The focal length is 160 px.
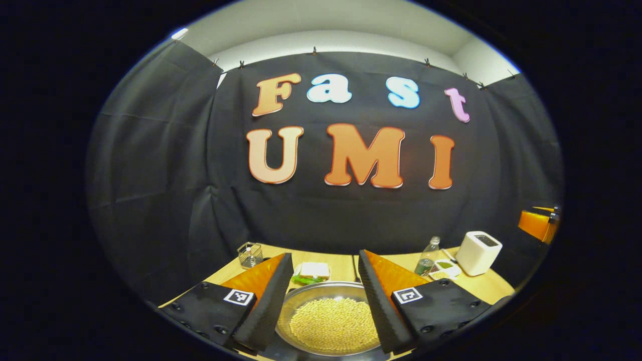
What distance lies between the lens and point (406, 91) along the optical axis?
61.4cm

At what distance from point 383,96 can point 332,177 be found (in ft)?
1.757

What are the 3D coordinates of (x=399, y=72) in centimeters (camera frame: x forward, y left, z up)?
(62.5, -45.5, 72.0)

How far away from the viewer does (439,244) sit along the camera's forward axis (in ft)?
1.972

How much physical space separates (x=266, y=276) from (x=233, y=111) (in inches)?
39.50

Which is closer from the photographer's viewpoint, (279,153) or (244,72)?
(279,153)

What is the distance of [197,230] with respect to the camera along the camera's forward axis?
57.8 centimetres

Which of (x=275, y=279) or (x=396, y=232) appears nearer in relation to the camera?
(x=275, y=279)

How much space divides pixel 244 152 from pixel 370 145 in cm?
61.9

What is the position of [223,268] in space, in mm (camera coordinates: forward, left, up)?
(416, 356, -360)

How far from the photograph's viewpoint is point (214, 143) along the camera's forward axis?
73.8 cm

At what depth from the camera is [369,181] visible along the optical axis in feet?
2.114

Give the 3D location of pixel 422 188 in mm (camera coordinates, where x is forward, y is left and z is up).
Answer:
(605, -451, -35)

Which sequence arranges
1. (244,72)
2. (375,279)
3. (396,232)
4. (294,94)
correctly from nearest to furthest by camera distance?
(375,279)
(396,232)
(294,94)
(244,72)

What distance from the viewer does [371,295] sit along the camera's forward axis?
7.5cm

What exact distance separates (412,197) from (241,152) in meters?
0.874

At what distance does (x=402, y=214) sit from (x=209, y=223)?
954 mm

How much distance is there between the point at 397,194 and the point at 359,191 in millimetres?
168

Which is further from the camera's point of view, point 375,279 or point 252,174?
point 252,174

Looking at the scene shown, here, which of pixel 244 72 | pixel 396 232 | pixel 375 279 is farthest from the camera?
pixel 244 72

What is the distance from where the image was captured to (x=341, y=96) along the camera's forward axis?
67.4 cm

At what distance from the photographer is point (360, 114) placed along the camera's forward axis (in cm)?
65.1

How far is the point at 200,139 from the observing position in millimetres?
675
